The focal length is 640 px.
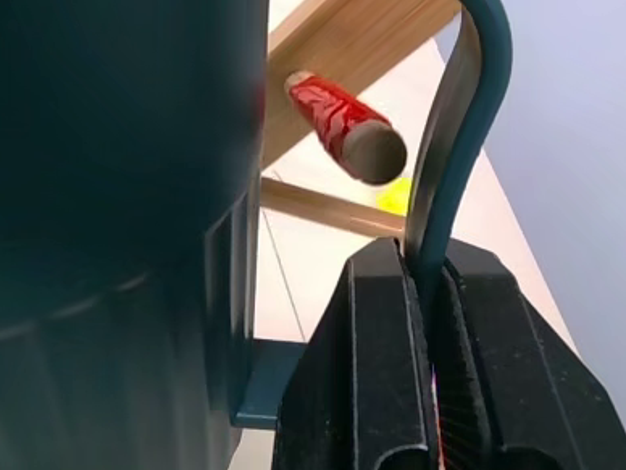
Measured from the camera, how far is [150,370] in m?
0.08

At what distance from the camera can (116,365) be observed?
0.255 ft

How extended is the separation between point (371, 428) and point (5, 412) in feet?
0.14

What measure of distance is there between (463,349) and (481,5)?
36mm

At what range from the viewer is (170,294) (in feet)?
0.25

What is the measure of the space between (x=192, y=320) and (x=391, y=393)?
29mm

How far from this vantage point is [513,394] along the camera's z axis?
0.205 ft

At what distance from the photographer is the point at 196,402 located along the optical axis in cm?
9.1

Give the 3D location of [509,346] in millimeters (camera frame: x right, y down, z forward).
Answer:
(21, 12, 67)

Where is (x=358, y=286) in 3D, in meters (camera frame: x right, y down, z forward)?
(0.005, 0.006, 0.075)

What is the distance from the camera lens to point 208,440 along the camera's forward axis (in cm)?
9.9

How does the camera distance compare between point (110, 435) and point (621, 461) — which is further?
point (110, 435)

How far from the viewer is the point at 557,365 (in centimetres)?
6.5

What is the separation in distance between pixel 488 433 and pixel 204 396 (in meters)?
0.04

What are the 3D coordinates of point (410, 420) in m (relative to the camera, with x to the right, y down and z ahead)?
(0.009, 0.018, 0.061)

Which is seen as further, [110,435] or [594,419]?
[110,435]

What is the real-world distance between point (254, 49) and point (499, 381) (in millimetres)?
45

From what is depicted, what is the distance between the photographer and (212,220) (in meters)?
0.08

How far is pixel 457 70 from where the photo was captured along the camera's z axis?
0.238 ft
